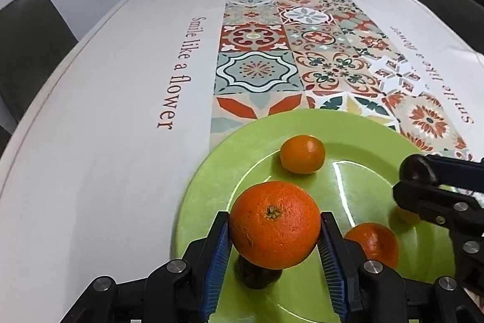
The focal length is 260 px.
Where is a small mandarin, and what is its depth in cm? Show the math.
Position in the image: (302, 154)
Endpoints: (279, 154), (325, 154)
Size in pixels = 325 − 279 = 46 px
Real size ≈ 3.5 cm
Distance from the camera = focal length × real size ÷ size in pixels = 260 × 3.5 ÷ 46 = 19.8 cm
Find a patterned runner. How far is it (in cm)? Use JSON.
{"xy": [277, 52], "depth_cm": 33.2}
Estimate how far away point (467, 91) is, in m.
0.332
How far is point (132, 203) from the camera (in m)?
0.185
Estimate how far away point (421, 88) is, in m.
0.312
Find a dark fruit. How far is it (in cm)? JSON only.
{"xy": [257, 274], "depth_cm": 13.8}
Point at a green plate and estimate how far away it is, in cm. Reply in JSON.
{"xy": [366, 170], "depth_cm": 21.2}
